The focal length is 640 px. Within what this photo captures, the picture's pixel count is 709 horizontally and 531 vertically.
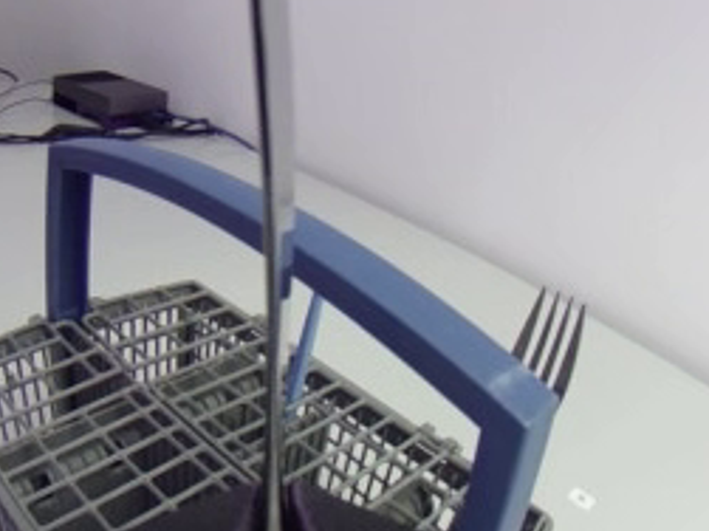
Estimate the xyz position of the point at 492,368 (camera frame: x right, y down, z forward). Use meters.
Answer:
(0.029, 0.021, 0.131)

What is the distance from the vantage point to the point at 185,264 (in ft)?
1.953

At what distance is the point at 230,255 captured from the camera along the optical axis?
626mm

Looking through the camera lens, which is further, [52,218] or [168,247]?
[168,247]

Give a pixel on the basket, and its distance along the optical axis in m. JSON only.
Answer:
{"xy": [145, 430], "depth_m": 0.223}

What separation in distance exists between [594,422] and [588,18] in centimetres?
39.2

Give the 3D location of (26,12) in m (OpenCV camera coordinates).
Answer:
(-0.863, -0.714, 1.493)

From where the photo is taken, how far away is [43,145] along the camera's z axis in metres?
0.872

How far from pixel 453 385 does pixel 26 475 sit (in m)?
0.153

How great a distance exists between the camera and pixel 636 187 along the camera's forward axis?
604 mm

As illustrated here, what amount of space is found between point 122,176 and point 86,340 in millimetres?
95

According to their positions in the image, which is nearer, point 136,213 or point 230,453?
point 230,453

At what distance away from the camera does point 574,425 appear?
1.548 feet

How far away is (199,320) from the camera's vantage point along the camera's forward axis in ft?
0.961

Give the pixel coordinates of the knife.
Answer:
(272, 159)

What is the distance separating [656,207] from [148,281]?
494mm

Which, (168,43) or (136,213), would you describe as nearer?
(136,213)

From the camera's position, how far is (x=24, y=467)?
0.192 metres

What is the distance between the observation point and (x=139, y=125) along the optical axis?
3.290ft
